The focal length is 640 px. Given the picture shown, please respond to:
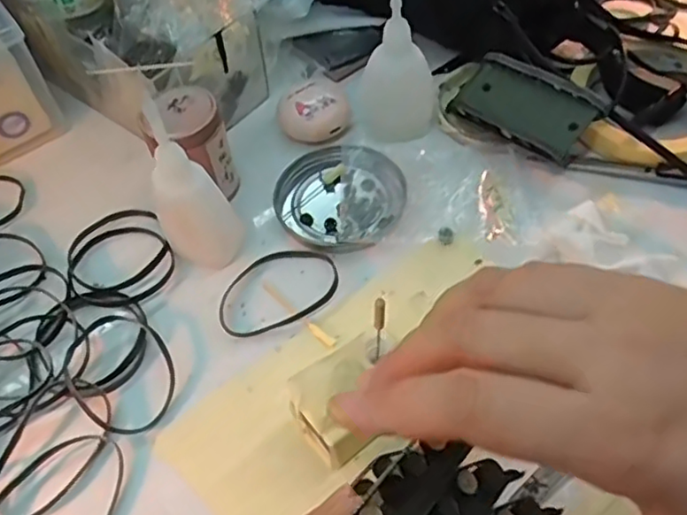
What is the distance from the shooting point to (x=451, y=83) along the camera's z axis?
0.444m

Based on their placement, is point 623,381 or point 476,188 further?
point 476,188

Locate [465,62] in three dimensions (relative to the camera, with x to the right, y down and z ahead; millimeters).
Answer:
(87, -140, 458)

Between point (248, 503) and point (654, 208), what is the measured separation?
0.916 ft

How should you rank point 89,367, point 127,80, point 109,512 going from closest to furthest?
point 109,512 < point 89,367 < point 127,80

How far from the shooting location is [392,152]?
1.323ft

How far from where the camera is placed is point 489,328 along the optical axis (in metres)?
0.184

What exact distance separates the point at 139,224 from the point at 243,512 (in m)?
0.186

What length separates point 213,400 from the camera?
0.326 metres

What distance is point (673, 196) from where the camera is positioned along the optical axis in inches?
14.78

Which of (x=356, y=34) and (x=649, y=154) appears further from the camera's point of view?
(x=356, y=34)

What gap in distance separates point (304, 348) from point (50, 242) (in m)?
0.184

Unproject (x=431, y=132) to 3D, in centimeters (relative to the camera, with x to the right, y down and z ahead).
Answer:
(5.7, -8.1, 41.4)

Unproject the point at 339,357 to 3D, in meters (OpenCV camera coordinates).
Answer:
(-0.002, 0.047, 0.295)

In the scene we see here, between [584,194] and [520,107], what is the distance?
6.5cm

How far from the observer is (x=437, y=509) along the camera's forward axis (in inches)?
8.09

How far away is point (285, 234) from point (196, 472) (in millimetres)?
141

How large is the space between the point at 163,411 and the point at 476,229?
19.6cm

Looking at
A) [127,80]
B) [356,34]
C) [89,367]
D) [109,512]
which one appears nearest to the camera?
[109,512]

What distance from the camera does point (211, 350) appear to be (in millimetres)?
343

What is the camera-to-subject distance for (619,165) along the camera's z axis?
39.2cm

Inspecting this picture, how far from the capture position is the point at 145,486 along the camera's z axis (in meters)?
0.303

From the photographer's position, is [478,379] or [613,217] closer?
[478,379]
